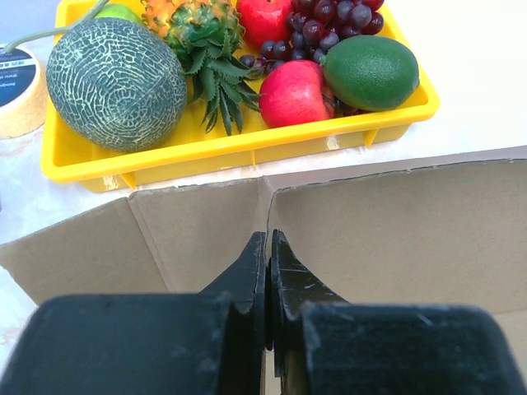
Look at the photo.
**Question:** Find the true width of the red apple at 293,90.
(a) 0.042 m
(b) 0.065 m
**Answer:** b

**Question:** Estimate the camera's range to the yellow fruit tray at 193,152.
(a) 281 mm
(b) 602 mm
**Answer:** a

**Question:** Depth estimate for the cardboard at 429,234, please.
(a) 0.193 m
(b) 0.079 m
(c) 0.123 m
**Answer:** a

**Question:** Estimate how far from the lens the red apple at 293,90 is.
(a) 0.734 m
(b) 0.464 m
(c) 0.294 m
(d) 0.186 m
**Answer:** c

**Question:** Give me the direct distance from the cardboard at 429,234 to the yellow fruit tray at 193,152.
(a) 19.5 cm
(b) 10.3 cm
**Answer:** a

